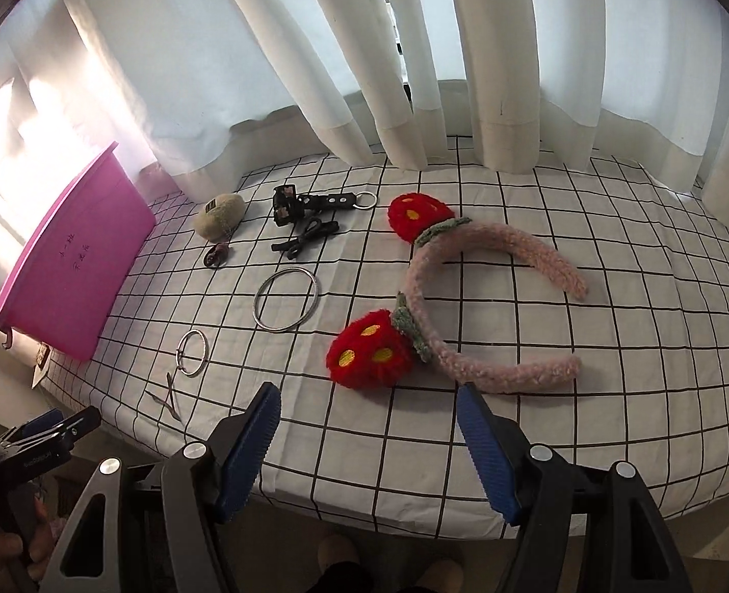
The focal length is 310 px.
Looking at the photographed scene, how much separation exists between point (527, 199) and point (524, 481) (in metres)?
0.317

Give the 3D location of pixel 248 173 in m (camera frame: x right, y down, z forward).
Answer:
(-0.200, -0.214, 0.485)

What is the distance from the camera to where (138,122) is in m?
0.323

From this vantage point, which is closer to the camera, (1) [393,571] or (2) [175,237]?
(2) [175,237]

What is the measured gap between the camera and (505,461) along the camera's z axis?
0.224ft

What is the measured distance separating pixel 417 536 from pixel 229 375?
0.219 meters

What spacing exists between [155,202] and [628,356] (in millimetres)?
820

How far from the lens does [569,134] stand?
28.1 cm

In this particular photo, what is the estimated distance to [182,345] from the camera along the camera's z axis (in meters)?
0.311

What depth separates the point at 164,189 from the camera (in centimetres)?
54.7

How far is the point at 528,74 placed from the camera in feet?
0.734

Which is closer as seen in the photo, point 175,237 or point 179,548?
point 179,548

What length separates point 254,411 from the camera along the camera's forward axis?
9.2 centimetres

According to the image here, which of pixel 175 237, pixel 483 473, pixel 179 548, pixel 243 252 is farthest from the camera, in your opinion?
pixel 175 237

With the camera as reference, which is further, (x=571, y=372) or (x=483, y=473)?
(x=571, y=372)

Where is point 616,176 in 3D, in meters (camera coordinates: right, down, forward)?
(0.331, -0.165, 0.293)

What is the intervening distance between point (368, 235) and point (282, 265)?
97 mm

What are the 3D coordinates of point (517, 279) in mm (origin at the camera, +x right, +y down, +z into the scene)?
(135, -16, 254)

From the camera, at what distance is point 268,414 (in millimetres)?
100

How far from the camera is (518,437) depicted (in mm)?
77

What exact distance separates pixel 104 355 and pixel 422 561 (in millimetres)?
927

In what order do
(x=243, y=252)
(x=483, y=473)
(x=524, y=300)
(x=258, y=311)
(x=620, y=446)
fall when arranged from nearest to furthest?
(x=483, y=473), (x=620, y=446), (x=524, y=300), (x=258, y=311), (x=243, y=252)

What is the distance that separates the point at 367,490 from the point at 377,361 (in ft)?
0.313
